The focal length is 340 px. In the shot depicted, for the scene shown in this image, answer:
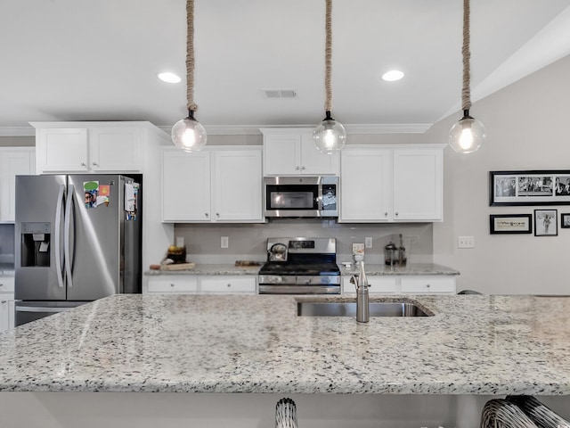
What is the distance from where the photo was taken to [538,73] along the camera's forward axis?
11.8 ft

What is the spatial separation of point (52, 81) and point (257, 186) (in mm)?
1845

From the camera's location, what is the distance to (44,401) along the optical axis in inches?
44.1

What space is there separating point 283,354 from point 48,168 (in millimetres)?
3178

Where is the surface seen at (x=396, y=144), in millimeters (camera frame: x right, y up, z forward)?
(1133, 700, 3408)

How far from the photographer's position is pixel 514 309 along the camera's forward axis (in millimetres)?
1523

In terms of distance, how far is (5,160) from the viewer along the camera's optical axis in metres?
3.48

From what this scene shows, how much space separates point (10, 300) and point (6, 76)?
2.08 metres

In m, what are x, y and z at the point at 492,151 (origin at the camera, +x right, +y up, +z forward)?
(2.22, 0.67, 3.61)

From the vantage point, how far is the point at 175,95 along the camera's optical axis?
2730 millimetres

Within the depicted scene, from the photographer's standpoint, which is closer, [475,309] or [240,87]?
[475,309]

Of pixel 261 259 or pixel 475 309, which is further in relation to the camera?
pixel 261 259

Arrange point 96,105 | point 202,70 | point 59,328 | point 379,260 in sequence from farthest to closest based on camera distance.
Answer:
1. point 379,260
2. point 96,105
3. point 202,70
4. point 59,328

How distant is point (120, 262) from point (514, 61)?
11.9 feet

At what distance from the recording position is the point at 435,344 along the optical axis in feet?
3.62

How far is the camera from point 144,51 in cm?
204

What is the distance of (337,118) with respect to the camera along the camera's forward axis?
3.34m

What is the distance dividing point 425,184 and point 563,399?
2384mm

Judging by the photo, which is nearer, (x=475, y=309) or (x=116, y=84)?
(x=475, y=309)

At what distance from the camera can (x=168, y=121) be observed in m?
3.42

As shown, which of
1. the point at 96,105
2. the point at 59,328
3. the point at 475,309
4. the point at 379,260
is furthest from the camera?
the point at 379,260

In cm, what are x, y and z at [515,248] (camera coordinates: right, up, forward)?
(246, -37, 359)

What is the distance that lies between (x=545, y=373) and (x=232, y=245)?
3099 mm
